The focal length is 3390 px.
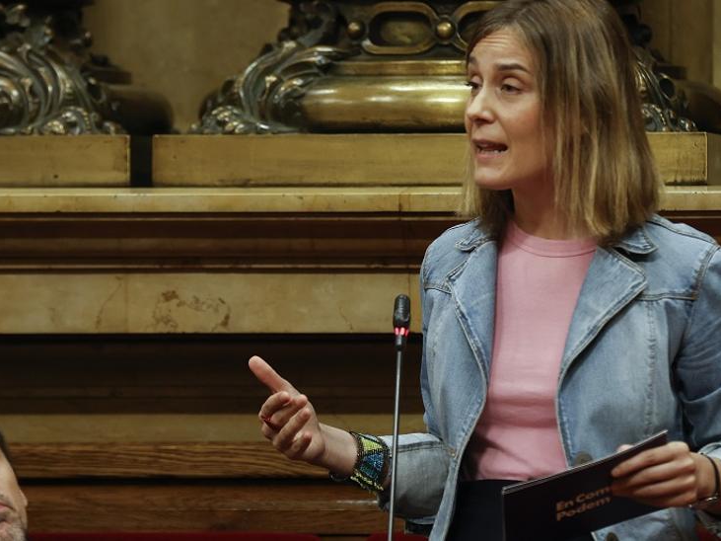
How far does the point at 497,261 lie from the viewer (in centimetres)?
424

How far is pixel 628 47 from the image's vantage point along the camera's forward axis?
4179 mm

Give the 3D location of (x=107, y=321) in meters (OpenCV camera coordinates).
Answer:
(-0.57, 0.12, 7.68)

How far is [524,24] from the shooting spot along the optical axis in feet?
13.5

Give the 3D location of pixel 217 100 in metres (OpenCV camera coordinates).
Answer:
(-0.37, -0.43, 8.65)

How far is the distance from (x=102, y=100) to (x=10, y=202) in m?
1.39

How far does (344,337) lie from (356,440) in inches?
142

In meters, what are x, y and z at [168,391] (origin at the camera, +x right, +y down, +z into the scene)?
(-0.48, 0.30, 8.44)

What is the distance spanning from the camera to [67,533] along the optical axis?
20.3 ft

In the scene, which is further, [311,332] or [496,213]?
[311,332]

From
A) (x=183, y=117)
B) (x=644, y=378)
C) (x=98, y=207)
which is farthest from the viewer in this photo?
(x=183, y=117)

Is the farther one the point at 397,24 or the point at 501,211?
the point at 397,24

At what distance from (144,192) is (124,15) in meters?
2.69

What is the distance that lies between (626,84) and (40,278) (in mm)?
3689

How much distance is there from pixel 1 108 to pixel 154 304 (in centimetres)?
96

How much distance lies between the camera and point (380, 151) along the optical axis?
8071 millimetres

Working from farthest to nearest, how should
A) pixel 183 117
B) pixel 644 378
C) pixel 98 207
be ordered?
1. pixel 183 117
2. pixel 98 207
3. pixel 644 378

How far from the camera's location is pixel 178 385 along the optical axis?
8426 mm

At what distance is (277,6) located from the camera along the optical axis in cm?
1011

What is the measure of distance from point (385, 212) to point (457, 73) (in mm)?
1184

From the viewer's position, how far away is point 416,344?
7.90 m

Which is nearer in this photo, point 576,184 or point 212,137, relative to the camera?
point 576,184

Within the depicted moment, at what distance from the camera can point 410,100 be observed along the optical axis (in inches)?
322
